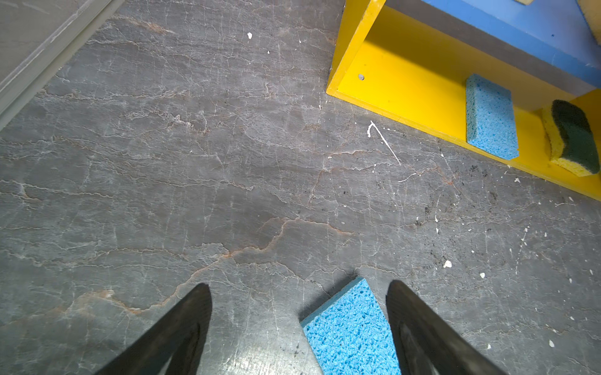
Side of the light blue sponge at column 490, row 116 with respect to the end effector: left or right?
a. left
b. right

b.

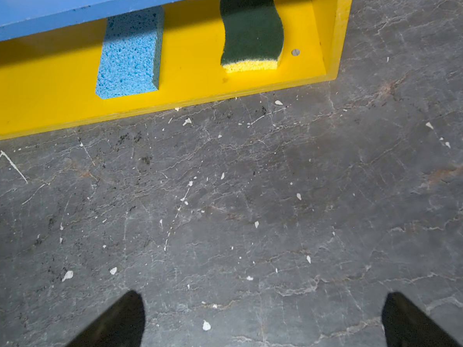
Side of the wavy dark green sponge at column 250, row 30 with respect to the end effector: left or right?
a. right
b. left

b.

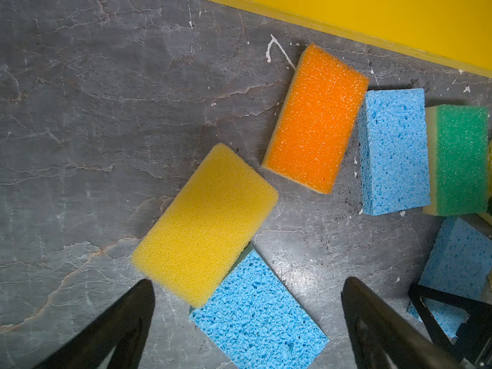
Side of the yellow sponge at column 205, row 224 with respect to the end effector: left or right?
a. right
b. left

b.

